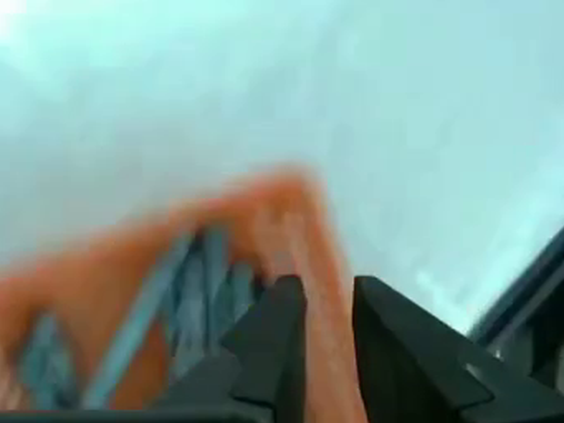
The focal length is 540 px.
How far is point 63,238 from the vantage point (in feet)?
0.532

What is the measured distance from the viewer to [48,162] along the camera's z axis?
6.17 inches

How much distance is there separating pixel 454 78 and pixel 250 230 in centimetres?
9.4

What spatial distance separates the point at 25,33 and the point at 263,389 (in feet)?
0.432

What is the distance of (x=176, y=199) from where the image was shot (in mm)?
171

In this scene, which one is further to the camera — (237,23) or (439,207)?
(439,207)

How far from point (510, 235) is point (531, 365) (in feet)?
0.198

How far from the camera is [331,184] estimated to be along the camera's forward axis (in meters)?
0.187

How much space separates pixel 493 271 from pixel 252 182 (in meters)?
0.109

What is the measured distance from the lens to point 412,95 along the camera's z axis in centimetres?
19.2

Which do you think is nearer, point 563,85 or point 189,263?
point 189,263

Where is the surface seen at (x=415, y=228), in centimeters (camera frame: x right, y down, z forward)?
(5.0, 0.6, 20.1)

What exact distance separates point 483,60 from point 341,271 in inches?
3.74

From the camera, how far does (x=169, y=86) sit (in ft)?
0.539

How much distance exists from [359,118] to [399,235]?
0.046m

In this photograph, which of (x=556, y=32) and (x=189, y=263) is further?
(x=556, y=32)

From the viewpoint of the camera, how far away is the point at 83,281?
16.5 cm

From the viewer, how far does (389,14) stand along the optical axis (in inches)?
7.24

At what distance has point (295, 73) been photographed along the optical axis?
0.176 metres

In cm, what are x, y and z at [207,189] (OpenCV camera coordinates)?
(-2.4, -0.7, 17.3)

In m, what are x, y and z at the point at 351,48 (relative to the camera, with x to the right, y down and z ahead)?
(0.023, -0.055, 0.181)
